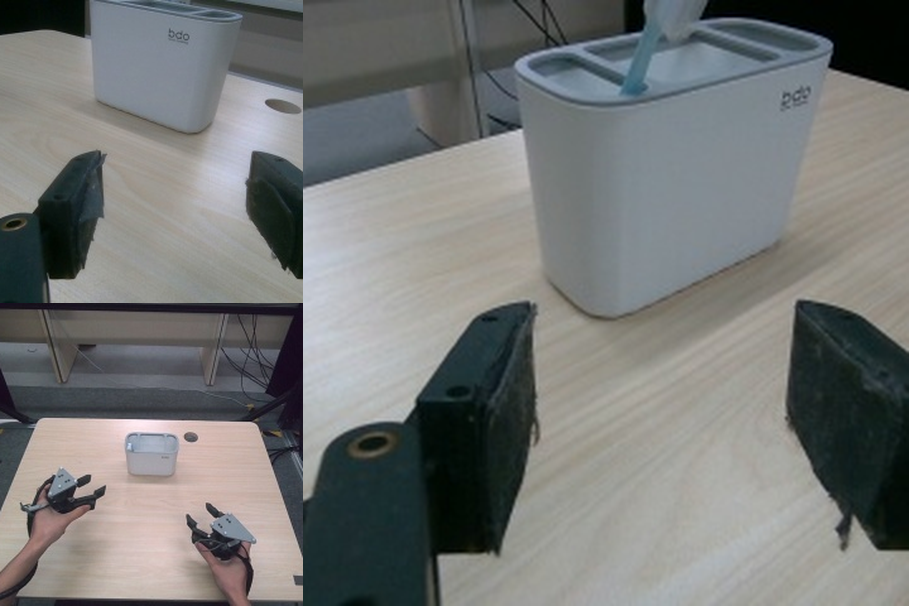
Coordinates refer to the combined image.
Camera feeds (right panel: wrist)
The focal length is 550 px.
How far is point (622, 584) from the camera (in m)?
0.178
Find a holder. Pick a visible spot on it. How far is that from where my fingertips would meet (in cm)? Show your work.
Where the fingertips would meet: at (667, 339), depth ≈ 11.4 cm
Holder: at (670, 158), depth ≈ 22.9 cm
Ahead = object depth - fingertip depth = 22.9 - 11.4 = 11.5 cm
Right of the fingertips ≈ 1.1 cm
Down from the fingertips ≈ -6.8 cm
Total distance = sqrt(ahead^2 + right^2 + down^2) = sqrt(11.5^2 + 1.1^2 + (-6.8)^2) = 13.4 cm
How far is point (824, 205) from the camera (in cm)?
37.3
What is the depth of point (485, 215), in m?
0.356
